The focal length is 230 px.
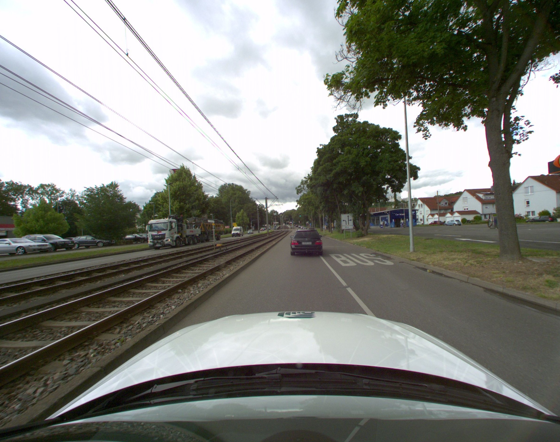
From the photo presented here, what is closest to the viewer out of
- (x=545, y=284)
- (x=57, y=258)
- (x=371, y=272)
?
(x=545, y=284)

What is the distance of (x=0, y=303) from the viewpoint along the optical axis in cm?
527

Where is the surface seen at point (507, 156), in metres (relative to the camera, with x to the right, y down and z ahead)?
(6.55, -1.82, 6.16)

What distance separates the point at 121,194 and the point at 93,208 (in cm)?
336

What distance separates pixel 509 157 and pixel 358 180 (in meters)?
18.4

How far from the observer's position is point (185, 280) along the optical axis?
7094mm

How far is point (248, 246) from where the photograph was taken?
19.6 metres

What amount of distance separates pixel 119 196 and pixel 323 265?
3102cm

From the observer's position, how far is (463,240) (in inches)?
476

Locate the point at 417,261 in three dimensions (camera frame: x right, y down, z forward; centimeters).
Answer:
(541, 155, 853)

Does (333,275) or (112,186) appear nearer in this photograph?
(333,275)

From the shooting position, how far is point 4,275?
11245mm

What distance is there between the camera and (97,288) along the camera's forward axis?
6.18 meters

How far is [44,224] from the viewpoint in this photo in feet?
115

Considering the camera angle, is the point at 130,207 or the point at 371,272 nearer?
the point at 371,272

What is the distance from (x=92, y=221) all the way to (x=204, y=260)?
85.2 feet

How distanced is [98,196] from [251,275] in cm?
3124

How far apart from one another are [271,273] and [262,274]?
0.32 m

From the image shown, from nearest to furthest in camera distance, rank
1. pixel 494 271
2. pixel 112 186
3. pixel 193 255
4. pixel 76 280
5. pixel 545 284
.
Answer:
pixel 545 284 < pixel 494 271 < pixel 76 280 < pixel 193 255 < pixel 112 186

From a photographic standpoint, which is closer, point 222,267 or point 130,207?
point 222,267

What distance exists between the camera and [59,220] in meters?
36.9

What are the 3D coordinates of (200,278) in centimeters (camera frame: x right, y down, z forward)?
(-234, 170, 687)

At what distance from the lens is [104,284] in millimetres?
6570
